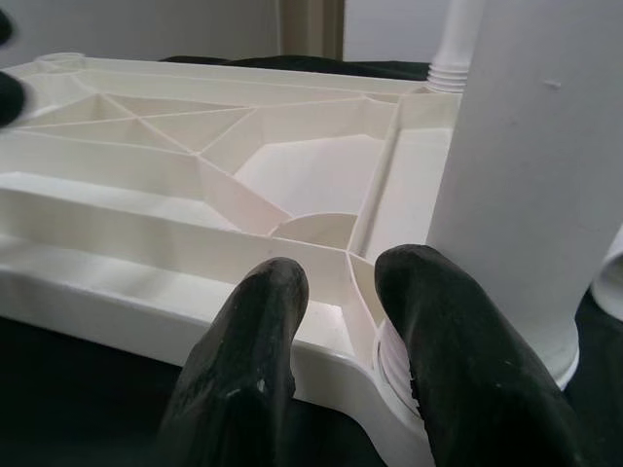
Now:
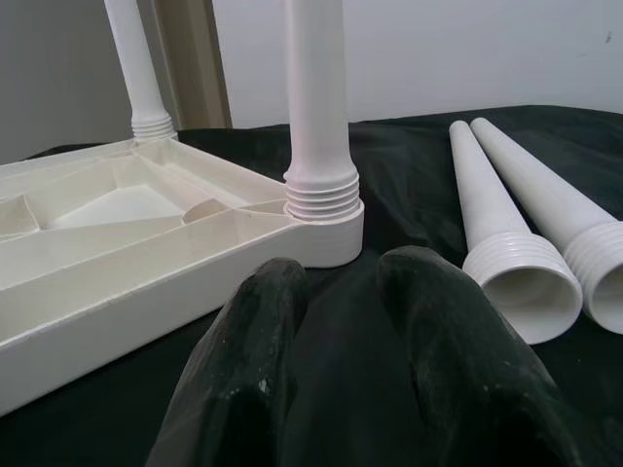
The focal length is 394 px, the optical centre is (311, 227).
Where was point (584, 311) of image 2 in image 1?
out of view
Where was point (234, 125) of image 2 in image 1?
[349, 58]
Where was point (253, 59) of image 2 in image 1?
out of view
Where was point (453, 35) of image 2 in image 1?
out of view
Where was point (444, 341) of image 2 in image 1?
on the gripper
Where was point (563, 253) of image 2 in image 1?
out of view
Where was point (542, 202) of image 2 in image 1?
out of view
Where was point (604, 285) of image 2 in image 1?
out of view
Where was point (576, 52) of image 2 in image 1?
out of view
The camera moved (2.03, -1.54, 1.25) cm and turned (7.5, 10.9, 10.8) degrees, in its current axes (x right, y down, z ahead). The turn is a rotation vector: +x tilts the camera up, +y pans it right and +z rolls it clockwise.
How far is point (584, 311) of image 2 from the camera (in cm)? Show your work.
In image 1: out of view, so can't triangulate
Depth by eye ~ 17.8 cm
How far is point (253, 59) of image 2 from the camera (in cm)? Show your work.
In image 1: out of view, so can't triangulate
Depth by eye ~ 56.3 cm
